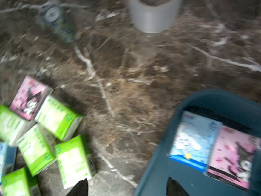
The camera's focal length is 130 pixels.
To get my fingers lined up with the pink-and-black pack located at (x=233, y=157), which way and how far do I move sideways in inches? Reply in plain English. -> Just about 5.9 inches right.
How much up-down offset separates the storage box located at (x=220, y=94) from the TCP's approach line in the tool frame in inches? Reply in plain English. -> The storage box located at (x=220, y=94) is 1.4 inches up.
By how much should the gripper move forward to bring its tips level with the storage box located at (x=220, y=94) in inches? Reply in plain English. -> 3.5 inches or so.
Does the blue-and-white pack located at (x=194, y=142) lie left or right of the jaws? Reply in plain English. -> That's right.
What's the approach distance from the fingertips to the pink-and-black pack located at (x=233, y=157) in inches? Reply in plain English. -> It's 2.8 inches.
